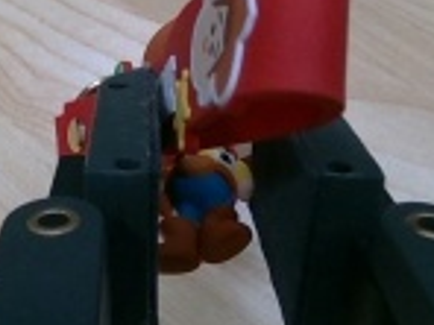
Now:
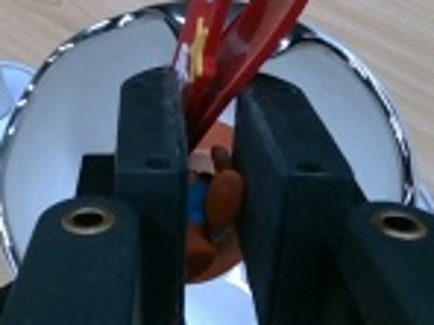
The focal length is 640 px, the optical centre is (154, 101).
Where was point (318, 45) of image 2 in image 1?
out of view
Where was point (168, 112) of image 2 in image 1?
on the gripper
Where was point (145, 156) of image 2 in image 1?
on the gripper
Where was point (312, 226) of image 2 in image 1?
on the gripper
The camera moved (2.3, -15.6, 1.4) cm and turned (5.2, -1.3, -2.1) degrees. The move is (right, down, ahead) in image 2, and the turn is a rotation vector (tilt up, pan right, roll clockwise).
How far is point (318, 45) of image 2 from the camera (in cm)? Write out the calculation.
In image 1: out of view, so can't triangulate
Estimated depth ≈ 20.0 cm
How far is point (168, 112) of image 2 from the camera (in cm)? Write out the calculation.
In image 1: it moves with the camera, so can't triangulate
Estimated depth ≈ 9.3 cm
